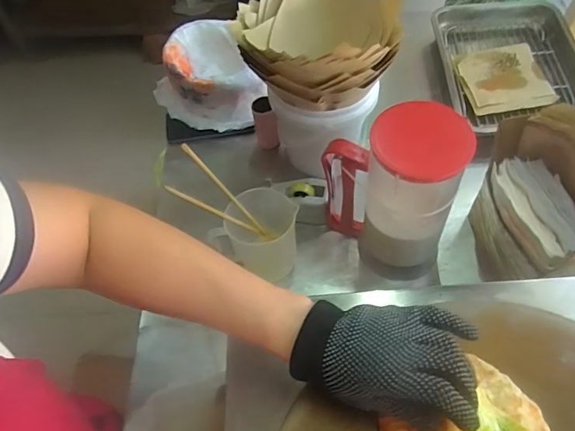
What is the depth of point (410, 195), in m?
0.56
